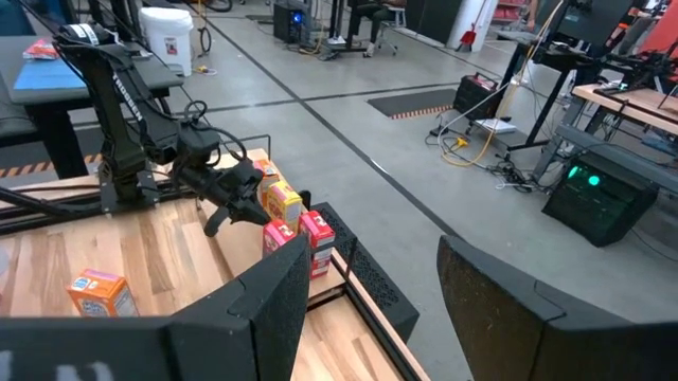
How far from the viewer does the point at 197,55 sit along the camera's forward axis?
4243 mm

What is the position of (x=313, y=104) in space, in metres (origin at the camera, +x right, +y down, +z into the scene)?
(-0.313, -0.934, 3.560)

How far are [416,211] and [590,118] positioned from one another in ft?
5.561

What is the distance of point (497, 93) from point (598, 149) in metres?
1.185

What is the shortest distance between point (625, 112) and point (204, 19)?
216.03 inches

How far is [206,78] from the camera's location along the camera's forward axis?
12.264ft

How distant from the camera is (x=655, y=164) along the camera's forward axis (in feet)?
7.004

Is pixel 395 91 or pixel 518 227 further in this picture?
pixel 395 91

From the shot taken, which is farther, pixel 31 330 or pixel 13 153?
pixel 13 153

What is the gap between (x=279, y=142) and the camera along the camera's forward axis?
2.882 meters

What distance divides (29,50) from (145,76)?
0.387 meters

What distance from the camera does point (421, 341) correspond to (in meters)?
1.601

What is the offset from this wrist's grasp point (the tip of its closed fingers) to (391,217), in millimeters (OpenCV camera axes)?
(310, 135, 2191)

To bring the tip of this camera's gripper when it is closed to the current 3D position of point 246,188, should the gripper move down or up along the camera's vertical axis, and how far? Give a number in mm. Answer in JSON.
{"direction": "up", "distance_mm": 29}

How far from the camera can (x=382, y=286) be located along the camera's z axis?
112.0 cm

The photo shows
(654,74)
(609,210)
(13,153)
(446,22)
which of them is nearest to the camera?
(13,153)

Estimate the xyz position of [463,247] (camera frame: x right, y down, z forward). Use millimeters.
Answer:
(33, 15, 95)

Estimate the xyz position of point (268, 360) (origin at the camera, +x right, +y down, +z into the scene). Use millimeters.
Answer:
(-15, 34, 69)

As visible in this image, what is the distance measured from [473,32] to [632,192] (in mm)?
4764

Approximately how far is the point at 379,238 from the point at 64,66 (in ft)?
5.471

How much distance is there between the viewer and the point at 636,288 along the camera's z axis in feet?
6.716

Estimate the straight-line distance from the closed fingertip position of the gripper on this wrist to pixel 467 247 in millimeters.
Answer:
28

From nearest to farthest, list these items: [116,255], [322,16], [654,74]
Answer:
1. [116,255]
2. [654,74]
3. [322,16]

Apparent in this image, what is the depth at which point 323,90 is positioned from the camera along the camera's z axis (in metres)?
3.891

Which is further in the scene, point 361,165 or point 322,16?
point 322,16

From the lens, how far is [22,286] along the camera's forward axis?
658 mm

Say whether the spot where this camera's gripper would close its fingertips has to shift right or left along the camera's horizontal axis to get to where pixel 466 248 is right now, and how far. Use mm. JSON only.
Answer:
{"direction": "right", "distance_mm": 24}
